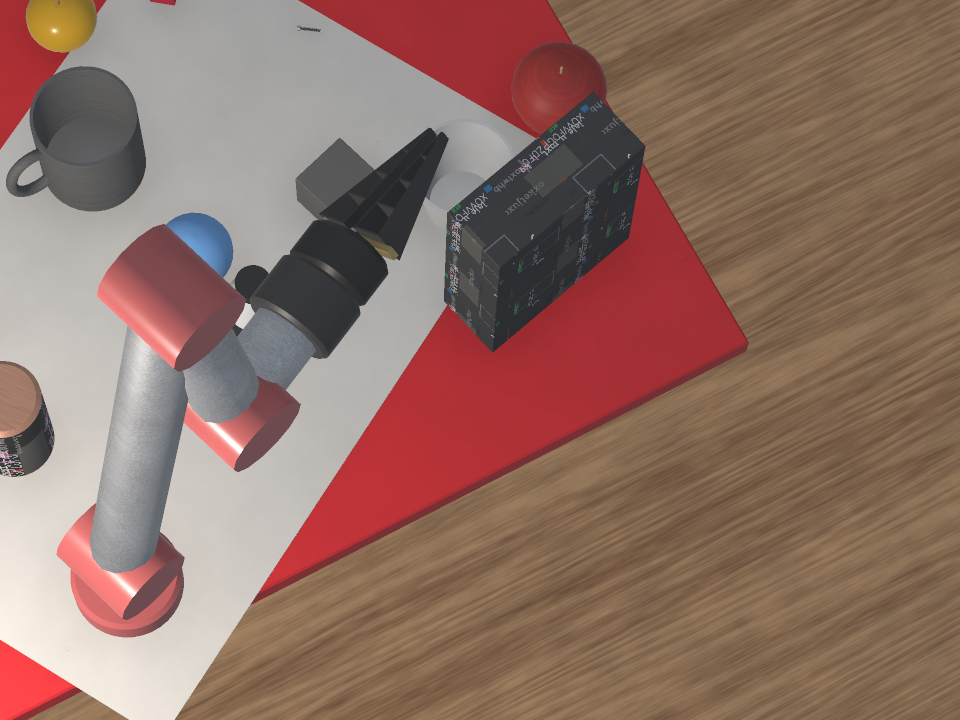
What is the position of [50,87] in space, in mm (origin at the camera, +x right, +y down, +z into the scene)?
(-364, -231, 2980)

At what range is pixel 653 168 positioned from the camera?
393.6 centimetres

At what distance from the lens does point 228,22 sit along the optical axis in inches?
122.35

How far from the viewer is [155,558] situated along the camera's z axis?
2.827 metres

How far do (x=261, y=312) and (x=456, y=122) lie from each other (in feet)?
1.380

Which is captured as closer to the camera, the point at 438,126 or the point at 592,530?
the point at 438,126

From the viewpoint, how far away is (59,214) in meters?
3.048

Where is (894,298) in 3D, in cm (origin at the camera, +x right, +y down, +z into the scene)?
(45.9, -6.8, 389.4)

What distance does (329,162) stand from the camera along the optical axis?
3011 mm

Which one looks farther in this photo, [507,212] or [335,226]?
[507,212]

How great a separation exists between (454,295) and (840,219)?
40.58 inches

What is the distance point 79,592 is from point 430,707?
895 mm

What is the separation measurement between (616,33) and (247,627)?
0.802 m

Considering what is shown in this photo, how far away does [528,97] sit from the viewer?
9.927ft

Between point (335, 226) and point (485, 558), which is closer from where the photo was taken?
point (335, 226)

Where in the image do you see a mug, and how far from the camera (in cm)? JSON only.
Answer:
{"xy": [84, 141], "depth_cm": 306.5}

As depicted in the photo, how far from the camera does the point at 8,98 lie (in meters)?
3.083

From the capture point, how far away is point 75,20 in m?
3.049
